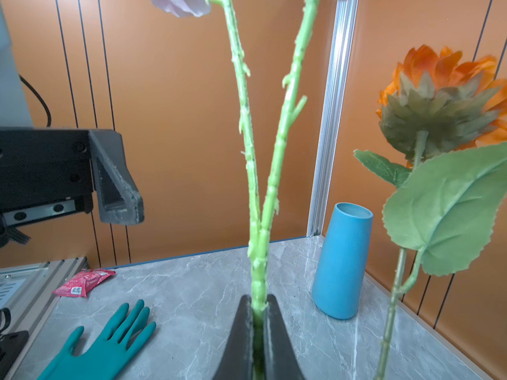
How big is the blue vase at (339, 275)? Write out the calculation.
Physical size ≈ 22.2 cm
Endpoints: (332, 316), (352, 203)
Apparent size = sqrt((352 - 332)^2 + (316 - 203)^2) = 115 px
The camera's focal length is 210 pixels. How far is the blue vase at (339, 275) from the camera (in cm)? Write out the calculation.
Depth = focal length * physical size / apparent size = 210 * 22.2 / 115 = 40.5 cm
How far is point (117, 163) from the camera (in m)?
0.15
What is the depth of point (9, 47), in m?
0.12
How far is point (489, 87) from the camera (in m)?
0.14
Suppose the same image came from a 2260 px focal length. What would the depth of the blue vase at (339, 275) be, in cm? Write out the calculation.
Depth = focal length * physical size / apparent size = 2260 * 22.2 / 115 = 436.3 cm
